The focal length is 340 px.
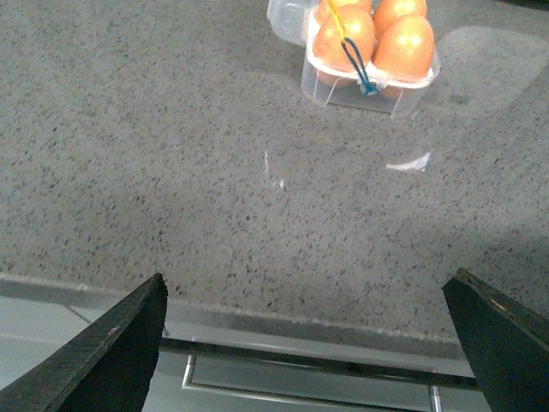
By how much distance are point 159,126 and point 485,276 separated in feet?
0.755

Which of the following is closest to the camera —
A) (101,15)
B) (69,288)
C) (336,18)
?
(69,288)

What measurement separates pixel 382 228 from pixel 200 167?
0.122 m

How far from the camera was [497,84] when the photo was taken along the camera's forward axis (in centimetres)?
31.3

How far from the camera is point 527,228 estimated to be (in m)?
0.224

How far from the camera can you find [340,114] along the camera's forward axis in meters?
0.264

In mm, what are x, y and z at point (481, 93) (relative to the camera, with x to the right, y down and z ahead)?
(186, -105, 303)

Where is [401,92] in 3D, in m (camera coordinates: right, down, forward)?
(0.093, -0.087, 0.250)

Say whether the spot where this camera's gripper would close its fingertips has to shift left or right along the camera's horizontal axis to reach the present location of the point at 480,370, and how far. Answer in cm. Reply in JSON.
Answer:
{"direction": "right", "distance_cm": 4.4}

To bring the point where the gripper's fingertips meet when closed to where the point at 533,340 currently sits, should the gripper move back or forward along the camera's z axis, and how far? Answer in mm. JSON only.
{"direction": "back", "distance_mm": 30}

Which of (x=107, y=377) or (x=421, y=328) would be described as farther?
(x=421, y=328)

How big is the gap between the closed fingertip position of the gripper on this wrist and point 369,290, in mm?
102

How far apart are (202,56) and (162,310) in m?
0.245

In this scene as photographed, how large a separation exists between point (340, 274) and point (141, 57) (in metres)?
0.232

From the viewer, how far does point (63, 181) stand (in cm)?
20.7

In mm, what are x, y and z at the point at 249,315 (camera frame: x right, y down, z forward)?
(-13, 54, 178)

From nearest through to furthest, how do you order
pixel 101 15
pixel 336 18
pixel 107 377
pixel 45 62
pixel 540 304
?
pixel 107 377 → pixel 540 304 → pixel 336 18 → pixel 45 62 → pixel 101 15

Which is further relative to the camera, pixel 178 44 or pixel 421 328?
pixel 178 44

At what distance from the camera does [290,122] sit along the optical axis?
9.98 inches

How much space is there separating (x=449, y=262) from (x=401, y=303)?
4.5 cm

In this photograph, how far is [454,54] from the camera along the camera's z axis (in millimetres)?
333

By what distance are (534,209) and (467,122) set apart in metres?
0.087

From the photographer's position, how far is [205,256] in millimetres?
191

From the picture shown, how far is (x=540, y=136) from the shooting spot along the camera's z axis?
0.911 feet

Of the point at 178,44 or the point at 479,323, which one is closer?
the point at 479,323

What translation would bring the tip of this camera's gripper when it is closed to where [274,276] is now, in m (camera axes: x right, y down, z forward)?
(-0.009, 0.015, 0.087)

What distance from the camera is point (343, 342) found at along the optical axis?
18.5 cm
